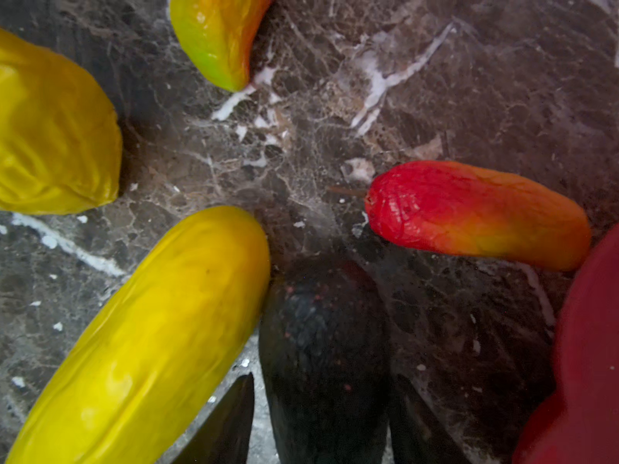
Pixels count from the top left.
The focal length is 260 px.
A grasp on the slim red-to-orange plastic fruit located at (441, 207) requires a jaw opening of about 0.033 m.
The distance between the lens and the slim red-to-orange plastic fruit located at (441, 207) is 0.101 m.
